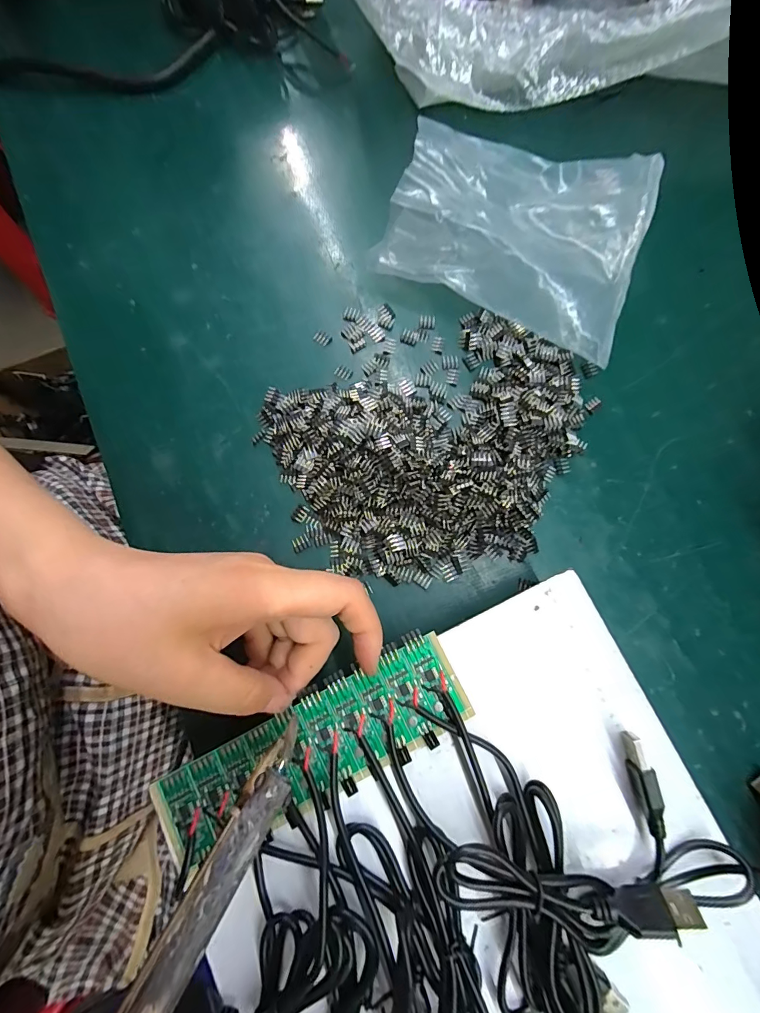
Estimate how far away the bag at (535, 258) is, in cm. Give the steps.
Opposite edges: (394, 190), (635, 264)
Real size ≈ 15.4 cm
Size in the image = √((635 - 394)² + (264 - 190)²) = 252 px
Focal length ≈ 420 px
Distance = focal length · real size / size in the image = 420 · 15.4 / 252 = 25.7 cm
